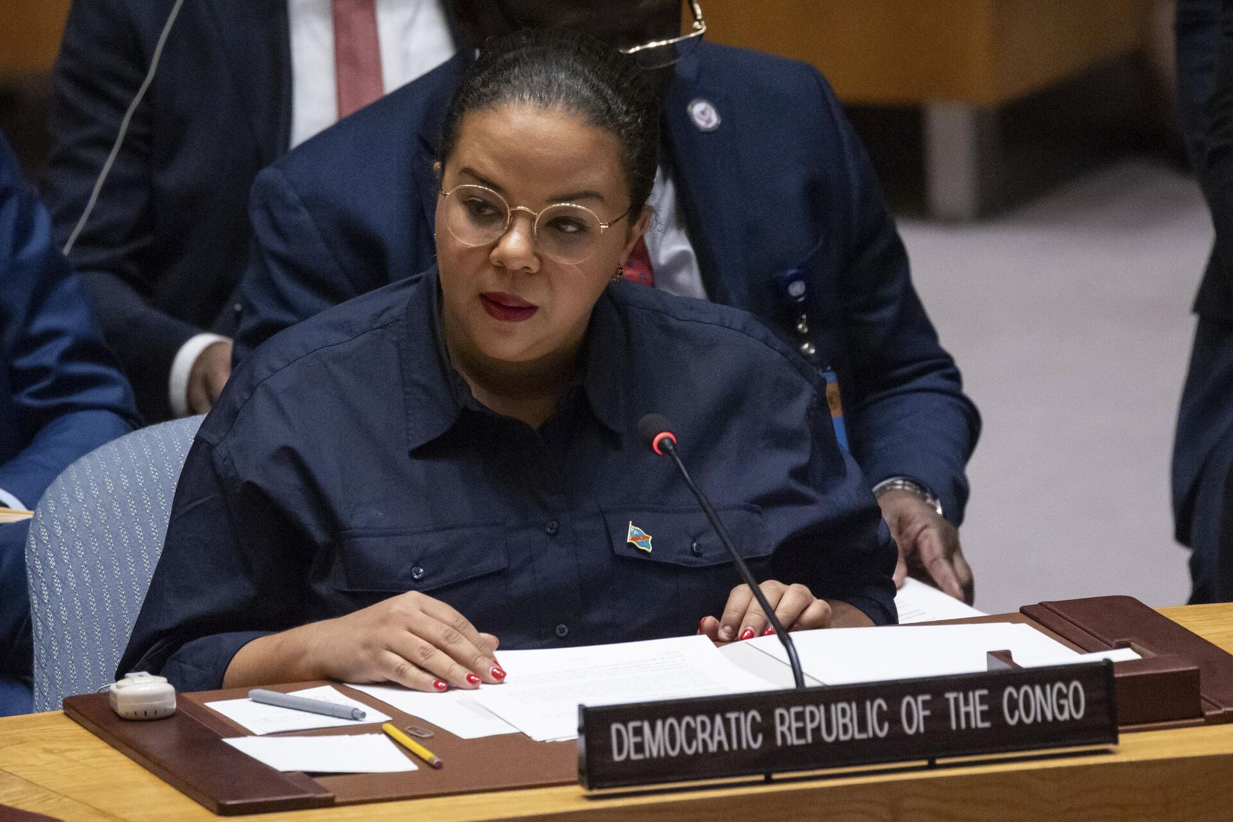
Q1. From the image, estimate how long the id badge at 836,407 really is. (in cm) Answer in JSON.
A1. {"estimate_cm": 9}

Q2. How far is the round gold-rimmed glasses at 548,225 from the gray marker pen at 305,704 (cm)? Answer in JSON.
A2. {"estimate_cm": 48}

